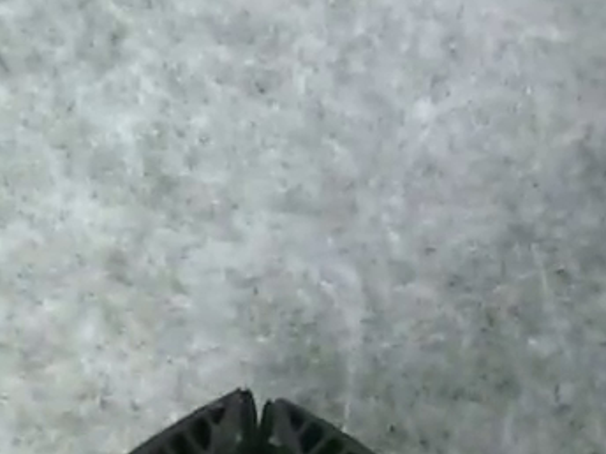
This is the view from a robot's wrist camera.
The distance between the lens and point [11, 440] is 5.2 in.
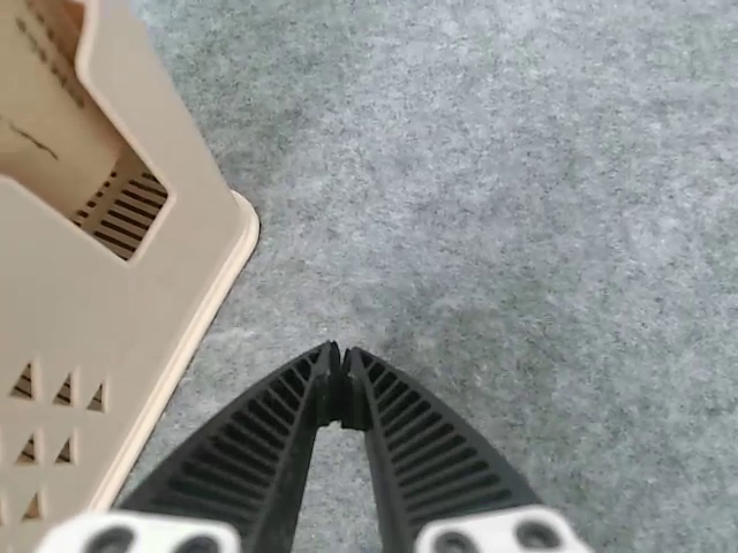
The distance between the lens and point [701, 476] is 6.4 in.
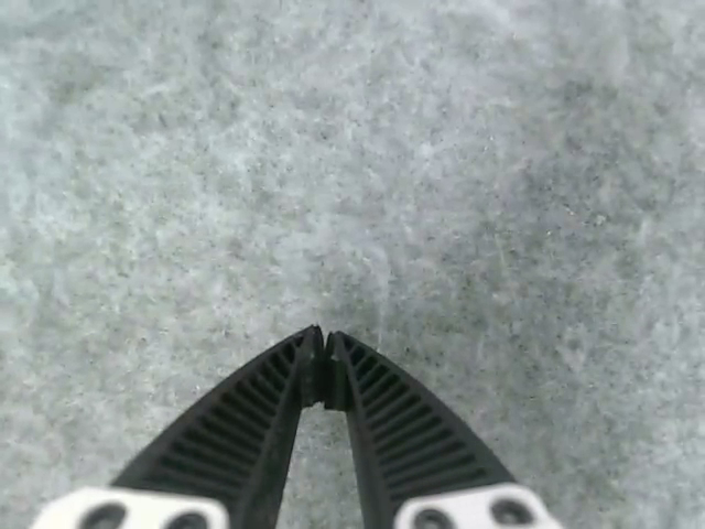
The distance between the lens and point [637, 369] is 5.5 in.
